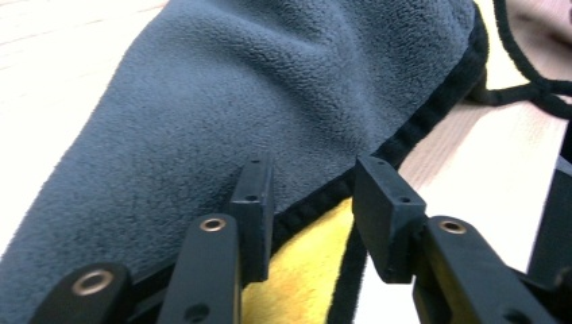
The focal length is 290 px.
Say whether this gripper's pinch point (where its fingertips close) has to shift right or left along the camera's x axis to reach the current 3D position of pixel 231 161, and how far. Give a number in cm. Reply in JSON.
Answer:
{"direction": "left", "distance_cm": 2.8}

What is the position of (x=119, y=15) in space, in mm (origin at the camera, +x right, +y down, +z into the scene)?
(-86, -76, 150)

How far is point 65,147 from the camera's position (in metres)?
0.108

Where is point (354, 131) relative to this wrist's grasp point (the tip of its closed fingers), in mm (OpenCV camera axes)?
(18, -20, 6)

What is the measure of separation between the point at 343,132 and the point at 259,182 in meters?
0.052

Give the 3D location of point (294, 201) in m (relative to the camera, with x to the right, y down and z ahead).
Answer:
(0.003, 0.014, 0.106)

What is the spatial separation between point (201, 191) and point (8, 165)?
6.9cm

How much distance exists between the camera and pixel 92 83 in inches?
4.93

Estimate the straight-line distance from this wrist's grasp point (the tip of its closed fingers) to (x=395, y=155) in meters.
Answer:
0.046

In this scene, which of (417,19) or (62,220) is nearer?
(62,220)

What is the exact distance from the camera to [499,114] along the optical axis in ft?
0.674

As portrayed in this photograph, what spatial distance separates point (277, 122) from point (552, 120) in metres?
0.226

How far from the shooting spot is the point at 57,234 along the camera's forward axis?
80 millimetres

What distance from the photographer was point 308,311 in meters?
0.107

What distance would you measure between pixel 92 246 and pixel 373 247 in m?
0.078

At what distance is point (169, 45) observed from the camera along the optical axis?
0.113 metres

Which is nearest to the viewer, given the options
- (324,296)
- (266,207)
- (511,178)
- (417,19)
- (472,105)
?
(266,207)

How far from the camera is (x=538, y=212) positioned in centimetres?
16.8

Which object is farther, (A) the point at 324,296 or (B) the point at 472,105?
(B) the point at 472,105

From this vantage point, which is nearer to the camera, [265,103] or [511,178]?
[265,103]

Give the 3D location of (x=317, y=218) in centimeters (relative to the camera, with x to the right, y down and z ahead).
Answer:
(1.1, 2.0, 10.7)

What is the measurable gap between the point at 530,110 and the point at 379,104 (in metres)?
0.163

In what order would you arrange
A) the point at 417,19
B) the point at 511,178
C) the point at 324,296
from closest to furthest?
the point at 324,296 < the point at 417,19 < the point at 511,178

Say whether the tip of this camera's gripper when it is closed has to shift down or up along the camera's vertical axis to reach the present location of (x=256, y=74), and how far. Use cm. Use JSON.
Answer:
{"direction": "up", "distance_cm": 4.5}

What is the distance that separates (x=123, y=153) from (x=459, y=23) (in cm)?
16.4

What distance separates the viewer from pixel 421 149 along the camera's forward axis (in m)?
0.167

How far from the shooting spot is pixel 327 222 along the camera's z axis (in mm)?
107
